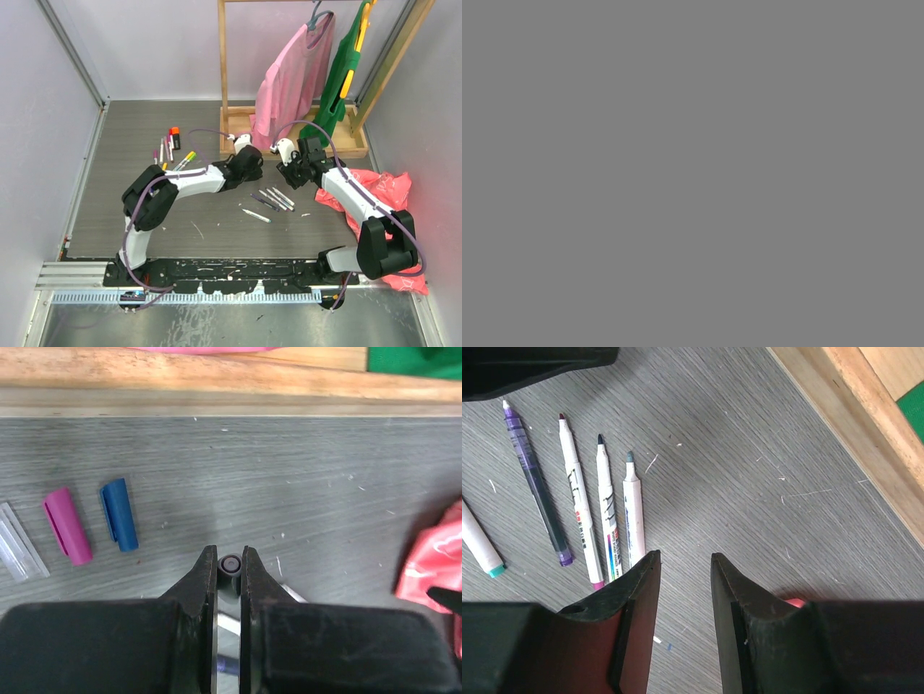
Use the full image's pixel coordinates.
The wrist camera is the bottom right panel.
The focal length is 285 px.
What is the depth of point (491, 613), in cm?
3.3
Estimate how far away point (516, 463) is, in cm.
19.9
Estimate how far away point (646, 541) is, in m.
0.23
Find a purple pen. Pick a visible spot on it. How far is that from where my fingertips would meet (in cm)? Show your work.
Where the fingertips would meet: pixel (684, 557), depth ≈ 14.9 cm
Purple pen: pixel (534, 484), depth ≈ 19.6 cm
Ahead = object depth - fingertip depth = 19.6 - 14.9 = 4.7 cm
Right of the fingertips ≈ -10.6 cm
Down from the fingertips ≈ -4.5 cm
Distance = sqrt(ahead^2 + right^2 + down^2) = sqrt(4.7^2 + (-10.6)^2 + (-4.5)^2) = 12.4 cm
